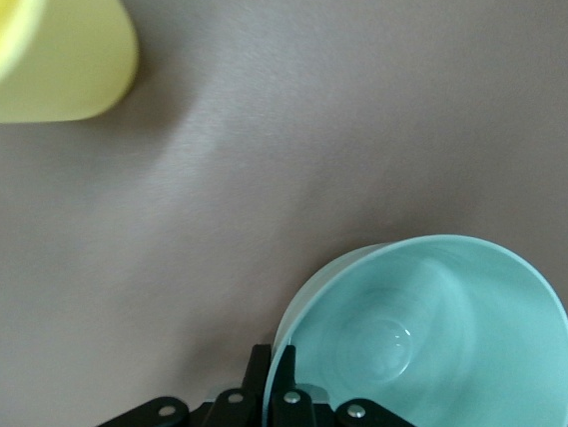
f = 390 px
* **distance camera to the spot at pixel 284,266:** 17cm
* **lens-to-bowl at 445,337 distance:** 17cm
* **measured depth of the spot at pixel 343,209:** 17cm
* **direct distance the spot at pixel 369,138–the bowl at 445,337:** 10cm
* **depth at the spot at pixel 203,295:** 17cm
